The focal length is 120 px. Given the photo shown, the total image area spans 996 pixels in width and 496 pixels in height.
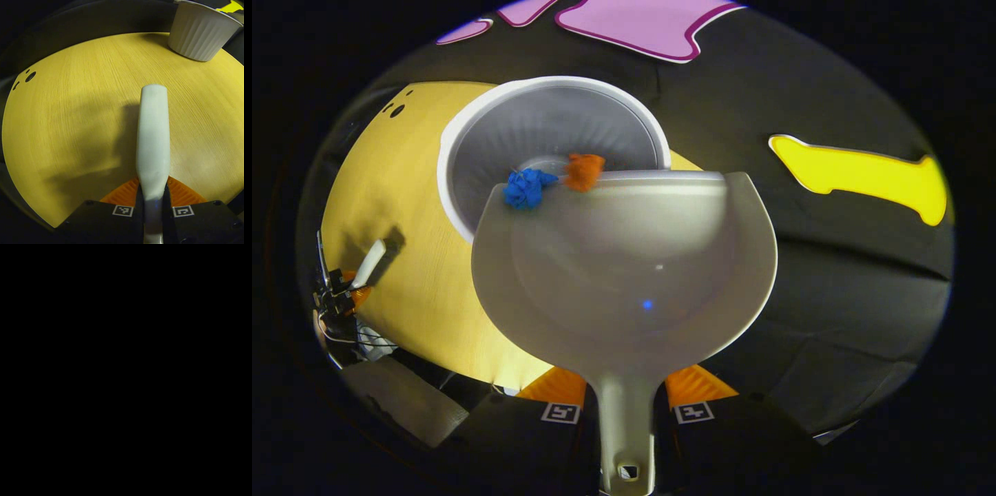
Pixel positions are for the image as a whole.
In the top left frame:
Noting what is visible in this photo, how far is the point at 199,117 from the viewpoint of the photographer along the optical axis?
18.5cm

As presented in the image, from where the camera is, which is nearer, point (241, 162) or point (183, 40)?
point (241, 162)

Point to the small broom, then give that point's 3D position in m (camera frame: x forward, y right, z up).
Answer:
[152,137], at (0.103, 0.028, -0.016)

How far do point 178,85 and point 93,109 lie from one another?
7.08 inches

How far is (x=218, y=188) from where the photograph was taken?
0.129m

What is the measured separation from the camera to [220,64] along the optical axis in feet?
0.818

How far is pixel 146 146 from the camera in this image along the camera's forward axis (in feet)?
0.334

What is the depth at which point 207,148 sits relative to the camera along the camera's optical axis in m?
0.164

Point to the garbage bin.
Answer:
[201, 31]

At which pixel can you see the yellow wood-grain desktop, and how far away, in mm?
[72,111], 202 mm

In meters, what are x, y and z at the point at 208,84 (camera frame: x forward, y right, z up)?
(0.215, 0.205, 0.112)

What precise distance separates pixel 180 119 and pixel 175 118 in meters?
0.011

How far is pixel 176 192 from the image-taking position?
3.04 inches

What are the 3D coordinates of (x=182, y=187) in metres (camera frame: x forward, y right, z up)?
(0.085, 0.054, -0.073)

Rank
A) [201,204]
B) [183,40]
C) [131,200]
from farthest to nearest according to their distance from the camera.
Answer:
1. [183,40]
2. [131,200]
3. [201,204]

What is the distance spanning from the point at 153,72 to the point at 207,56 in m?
0.199

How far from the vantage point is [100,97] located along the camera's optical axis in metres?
0.210

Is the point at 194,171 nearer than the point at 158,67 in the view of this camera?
Yes

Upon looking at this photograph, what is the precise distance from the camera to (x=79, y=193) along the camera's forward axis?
0.155 m

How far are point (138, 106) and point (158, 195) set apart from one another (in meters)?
0.159
